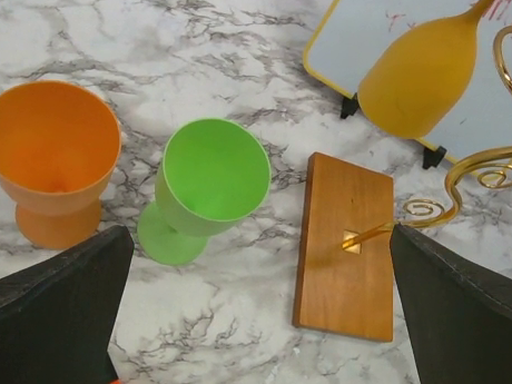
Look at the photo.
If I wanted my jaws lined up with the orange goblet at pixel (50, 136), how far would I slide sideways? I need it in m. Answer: 0.17 to the left
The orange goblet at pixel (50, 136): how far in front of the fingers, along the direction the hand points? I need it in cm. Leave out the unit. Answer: 16
